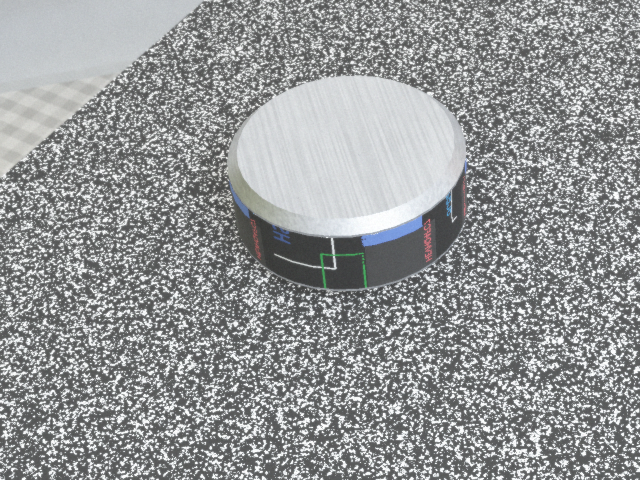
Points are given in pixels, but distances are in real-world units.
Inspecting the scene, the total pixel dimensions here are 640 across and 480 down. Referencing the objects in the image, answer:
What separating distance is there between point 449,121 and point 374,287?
0.216ft

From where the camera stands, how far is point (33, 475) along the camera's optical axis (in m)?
0.451

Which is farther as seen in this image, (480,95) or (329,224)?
(480,95)

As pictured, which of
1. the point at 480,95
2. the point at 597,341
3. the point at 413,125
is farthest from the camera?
the point at 480,95

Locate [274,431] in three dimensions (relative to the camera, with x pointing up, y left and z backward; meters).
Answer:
(-0.062, 0.015, -0.455)

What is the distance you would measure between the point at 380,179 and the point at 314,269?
0.038 metres

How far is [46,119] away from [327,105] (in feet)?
4.052

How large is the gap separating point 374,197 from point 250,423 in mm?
87

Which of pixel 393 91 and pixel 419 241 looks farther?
pixel 393 91

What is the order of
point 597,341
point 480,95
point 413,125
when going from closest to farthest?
1. point 597,341
2. point 413,125
3. point 480,95

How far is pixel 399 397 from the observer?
46.1 cm

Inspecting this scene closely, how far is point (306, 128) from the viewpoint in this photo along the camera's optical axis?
507mm

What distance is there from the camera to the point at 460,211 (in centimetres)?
50.0

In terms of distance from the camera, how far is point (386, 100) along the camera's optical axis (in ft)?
1.688

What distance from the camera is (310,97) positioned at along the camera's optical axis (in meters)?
0.520

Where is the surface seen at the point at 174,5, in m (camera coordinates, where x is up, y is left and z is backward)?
(0.302, 0.187, -1.821)

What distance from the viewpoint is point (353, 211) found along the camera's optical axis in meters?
0.474

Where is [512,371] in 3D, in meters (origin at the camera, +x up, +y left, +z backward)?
(-0.043, -0.063, -0.464)

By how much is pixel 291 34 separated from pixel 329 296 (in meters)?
0.156

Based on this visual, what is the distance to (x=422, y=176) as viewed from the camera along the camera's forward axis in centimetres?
48.4

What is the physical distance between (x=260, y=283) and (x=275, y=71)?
12.2 centimetres

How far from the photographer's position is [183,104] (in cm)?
58.0

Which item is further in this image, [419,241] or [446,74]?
[446,74]
